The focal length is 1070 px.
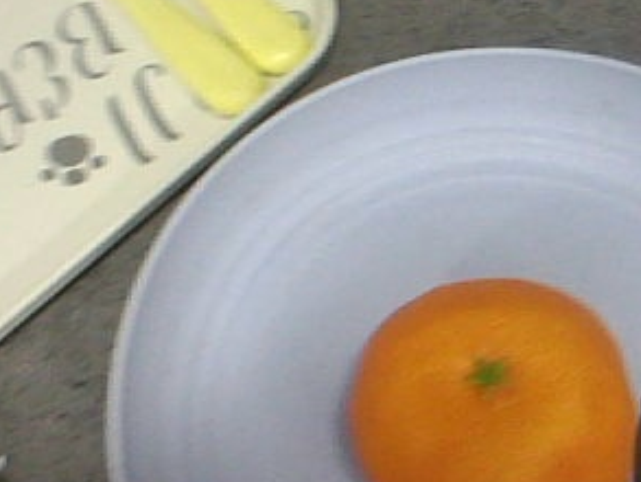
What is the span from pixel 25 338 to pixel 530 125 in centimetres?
16.9

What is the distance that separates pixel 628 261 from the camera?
32.4 centimetres

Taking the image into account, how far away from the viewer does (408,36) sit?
1.212ft

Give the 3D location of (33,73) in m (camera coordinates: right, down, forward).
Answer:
(-0.097, -0.057, 0.366)

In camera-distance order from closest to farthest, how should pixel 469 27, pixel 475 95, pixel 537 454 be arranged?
pixel 537 454 < pixel 475 95 < pixel 469 27

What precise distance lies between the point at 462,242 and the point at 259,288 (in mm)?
65

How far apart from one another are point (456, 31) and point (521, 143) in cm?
5.6

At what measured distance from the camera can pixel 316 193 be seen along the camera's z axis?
330mm

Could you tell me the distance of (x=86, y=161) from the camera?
350 mm

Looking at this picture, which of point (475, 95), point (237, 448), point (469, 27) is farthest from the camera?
point (469, 27)

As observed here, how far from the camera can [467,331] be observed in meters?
0.258

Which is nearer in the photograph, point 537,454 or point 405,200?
point 537,454

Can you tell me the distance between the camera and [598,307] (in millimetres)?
321

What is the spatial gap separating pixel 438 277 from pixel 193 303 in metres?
0.075

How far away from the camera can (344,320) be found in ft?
1.058

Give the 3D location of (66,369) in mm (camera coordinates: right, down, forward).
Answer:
(-76, 39, 324)

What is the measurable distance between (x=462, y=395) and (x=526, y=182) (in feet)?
0.343

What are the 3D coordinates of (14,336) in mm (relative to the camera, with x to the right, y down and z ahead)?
(-94, 29, 329)

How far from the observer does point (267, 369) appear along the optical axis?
1.038 ft

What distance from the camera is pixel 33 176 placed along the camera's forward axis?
34.9 centimetres

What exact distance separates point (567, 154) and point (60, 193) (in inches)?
6.35

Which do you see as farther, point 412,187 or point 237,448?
point 412,187

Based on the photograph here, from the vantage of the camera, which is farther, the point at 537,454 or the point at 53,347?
the point at 53,347
